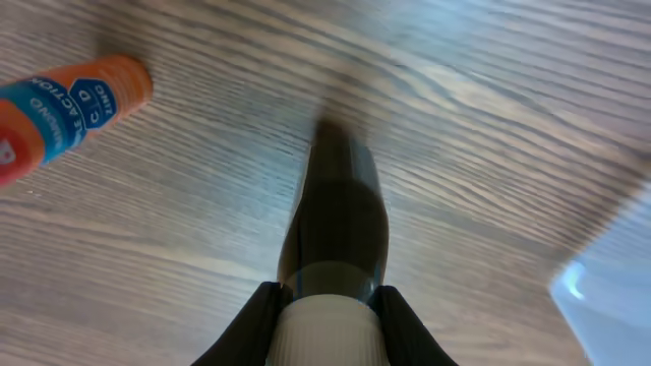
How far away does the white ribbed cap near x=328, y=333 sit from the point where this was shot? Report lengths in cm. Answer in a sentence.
The white ribbed cap near x=328, y=333 has a depth from the camera of 6.9 centimetres.
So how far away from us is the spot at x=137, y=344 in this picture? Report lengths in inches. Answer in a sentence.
Looking through the camera, the spot at x=137, y=344 is about 10.9 inches away.
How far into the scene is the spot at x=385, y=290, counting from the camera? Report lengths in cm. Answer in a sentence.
From where the picture was taken, the spot at x=385, y=290 is about 8.8 centimetres away.
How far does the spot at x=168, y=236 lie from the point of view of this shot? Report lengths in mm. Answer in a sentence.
The spot at x=168, y=236 has a depth from the camera of 212 millimetres.
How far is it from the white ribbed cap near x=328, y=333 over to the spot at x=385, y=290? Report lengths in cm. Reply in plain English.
Straight-line distance, the white ribbed cap near x=328, y=333 to the spot at x=385, y=290: 2.5 centimetres.
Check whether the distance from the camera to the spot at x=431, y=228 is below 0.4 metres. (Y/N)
Y
